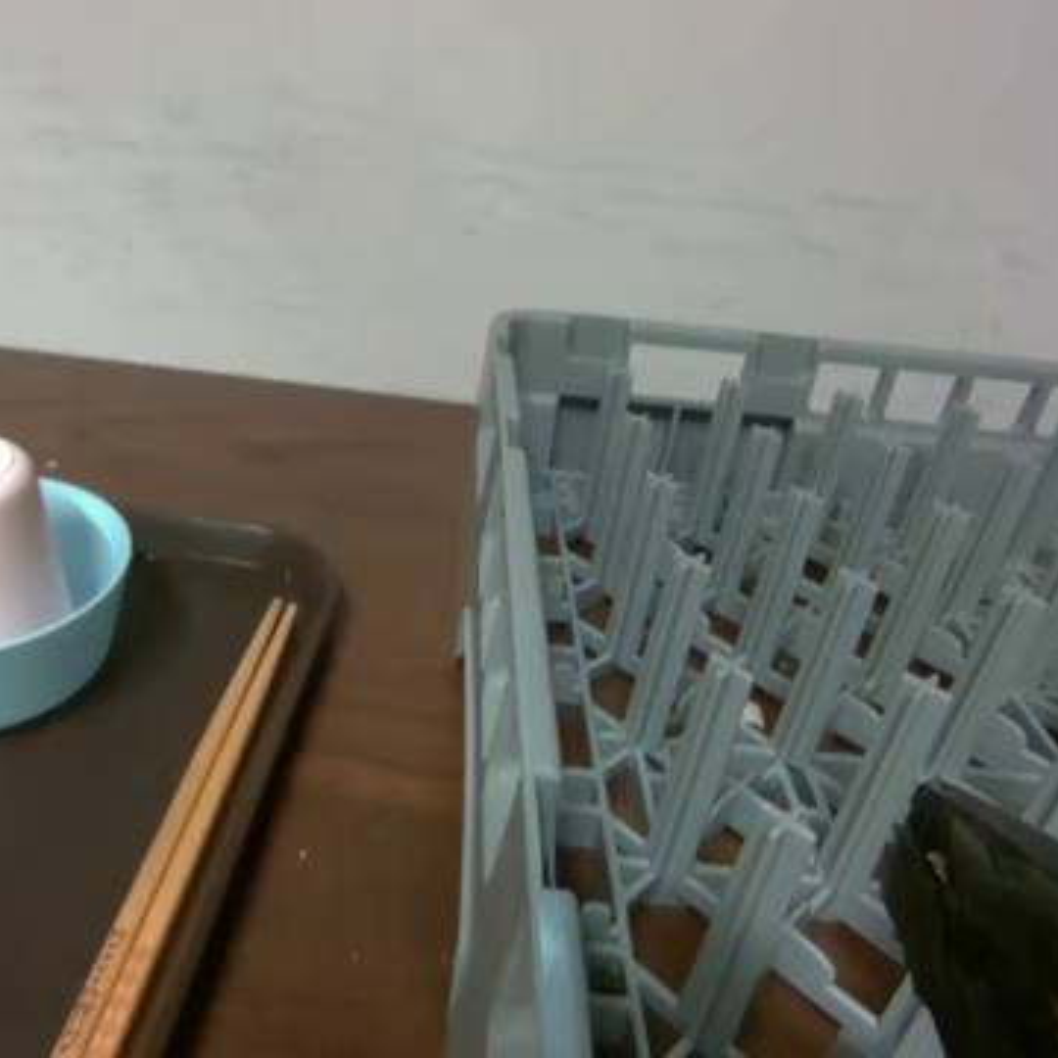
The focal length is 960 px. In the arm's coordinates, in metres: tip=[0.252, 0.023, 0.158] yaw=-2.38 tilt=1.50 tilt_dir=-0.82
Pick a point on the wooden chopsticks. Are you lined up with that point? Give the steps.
Wooden chopsticks: at (210, 771)
Where the gripper would land if it went straight down: below the image
Offset right in the image ≈ -0.056 m
Offset up in the image ≈ 0.171 m
Image right, in the arm's axes = (cos(yaw), sin(yaw)) = (cos(-2.38), sin(-2.38)) = (-0.724, -0.690)
Image up, in the arm's axes = (-sin(yaw), cos(yaw)) = (0.690, -0.724)
Move = offset right × image right + offset up × image up = -0.056 × (-0.724, -0.690) + 0.171 × (0.690, -0.724) = (0.159, -0.085) m
Target = tip + move = (0.252, 0.023) + (0.159, -0.085) = (0.411, -0.062) m
Distance to move = √(0.159² + (-0.085)²) = 0.180 m
Lined up (within 0.02 m)? 0.180 ≥ 0.02, so no
